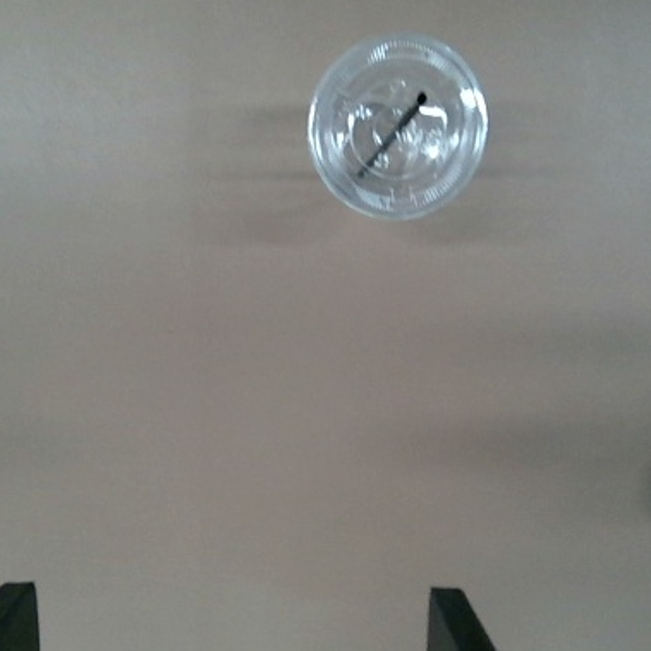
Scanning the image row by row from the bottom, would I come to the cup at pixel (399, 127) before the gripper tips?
No.
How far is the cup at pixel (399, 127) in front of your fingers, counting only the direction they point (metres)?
0.224 m.
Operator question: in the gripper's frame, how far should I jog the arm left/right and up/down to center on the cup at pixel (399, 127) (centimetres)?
Right 7.7 cm, up 16.5 cm.
